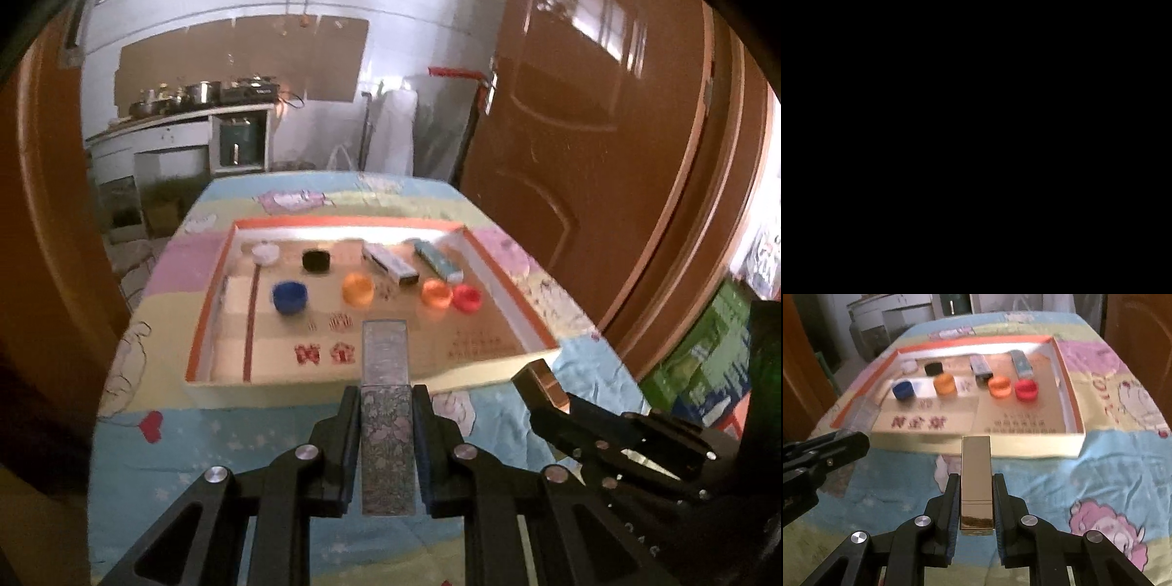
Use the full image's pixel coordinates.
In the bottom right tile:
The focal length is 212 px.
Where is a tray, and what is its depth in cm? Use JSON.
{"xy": [1016, 446], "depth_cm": 18.7}
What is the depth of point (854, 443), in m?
0.13
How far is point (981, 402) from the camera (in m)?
0.26
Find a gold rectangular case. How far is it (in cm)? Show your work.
Pixel: (976, 479)
Endpoints: (960, 484), (992, 484)
Apparent size = 992 − 960 = 32 px
True size ≈ 1.7 cm
Depth = focal length × true size ÷ apparent size = 212 × 1.7 ÷ 32 = 11.3 cm
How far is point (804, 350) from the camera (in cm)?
25.8
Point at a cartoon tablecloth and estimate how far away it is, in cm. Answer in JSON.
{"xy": [1102, 492], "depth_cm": 15.7}
